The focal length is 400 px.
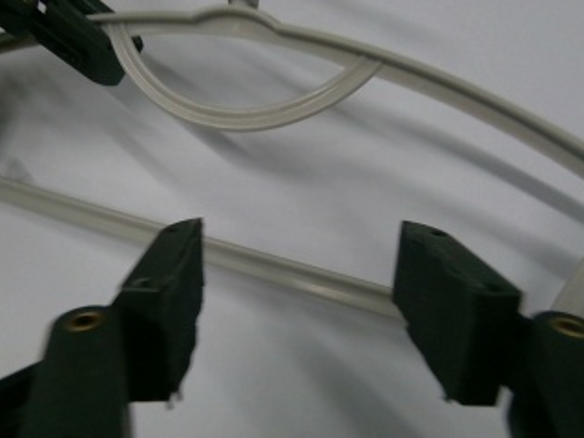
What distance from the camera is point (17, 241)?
184mm

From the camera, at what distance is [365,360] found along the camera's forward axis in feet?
0.476

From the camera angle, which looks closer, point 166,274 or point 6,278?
point 166,274

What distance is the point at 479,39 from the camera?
23.8cm

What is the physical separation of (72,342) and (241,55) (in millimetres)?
224

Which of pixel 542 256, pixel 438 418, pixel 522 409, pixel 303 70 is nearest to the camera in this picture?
pixel 522 409

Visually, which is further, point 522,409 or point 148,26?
point 148,26

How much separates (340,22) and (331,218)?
14.9 cm

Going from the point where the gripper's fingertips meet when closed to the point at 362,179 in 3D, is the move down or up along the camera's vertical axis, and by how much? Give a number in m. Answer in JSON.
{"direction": "up", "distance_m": 0.025}

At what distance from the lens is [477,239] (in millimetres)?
168

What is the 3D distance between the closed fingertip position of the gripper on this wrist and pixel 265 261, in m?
0.057

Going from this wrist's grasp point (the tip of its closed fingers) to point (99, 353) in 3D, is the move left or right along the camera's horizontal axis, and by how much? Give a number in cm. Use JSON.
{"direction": "left", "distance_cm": 2.8}

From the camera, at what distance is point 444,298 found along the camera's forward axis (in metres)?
0.083

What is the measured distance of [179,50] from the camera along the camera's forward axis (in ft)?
0.836

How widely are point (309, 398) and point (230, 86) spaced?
174 millimetres

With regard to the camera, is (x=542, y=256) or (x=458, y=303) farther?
(x=542, y=256)

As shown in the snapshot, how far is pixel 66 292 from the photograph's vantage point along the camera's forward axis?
16.7 cm

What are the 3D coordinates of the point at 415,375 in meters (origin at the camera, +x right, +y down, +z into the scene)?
(0.042, 0.054, 0.141)

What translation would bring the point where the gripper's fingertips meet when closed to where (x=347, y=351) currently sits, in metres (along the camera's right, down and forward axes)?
(0.020, 0.042, 0.034)

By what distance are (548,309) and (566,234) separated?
39 millimetres

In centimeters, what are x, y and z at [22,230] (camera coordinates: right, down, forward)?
(-13.4, 0.6, 18.7)

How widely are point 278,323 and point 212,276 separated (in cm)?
3.5

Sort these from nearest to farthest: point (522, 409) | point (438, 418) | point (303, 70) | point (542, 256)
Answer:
1. point (522, 409)
2. point (438, 418)
3. point (542, 256)
4. point (303, 70)

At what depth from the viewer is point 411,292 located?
0.315 feet

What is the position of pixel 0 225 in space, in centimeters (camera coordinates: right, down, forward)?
(-14.9, 0.3, 19.0)

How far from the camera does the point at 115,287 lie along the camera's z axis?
0.167m

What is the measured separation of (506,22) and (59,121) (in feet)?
0.898
